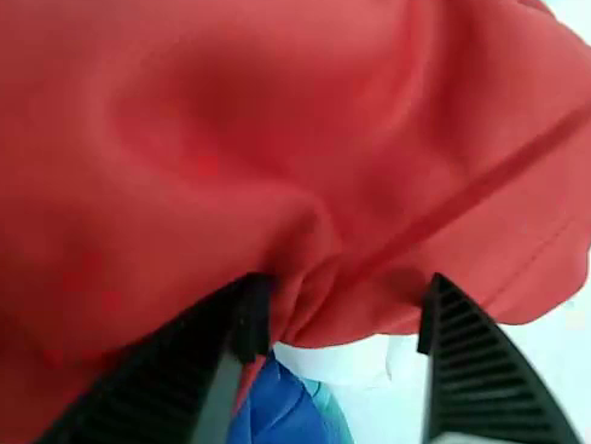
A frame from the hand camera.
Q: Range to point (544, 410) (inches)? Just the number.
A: 3.4
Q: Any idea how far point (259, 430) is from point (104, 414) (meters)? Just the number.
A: 0.085
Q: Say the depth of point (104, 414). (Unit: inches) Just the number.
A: 3.5
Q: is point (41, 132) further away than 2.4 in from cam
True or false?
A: true
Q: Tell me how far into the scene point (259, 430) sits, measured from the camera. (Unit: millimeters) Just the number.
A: 165
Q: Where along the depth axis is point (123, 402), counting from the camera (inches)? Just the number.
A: 3.6
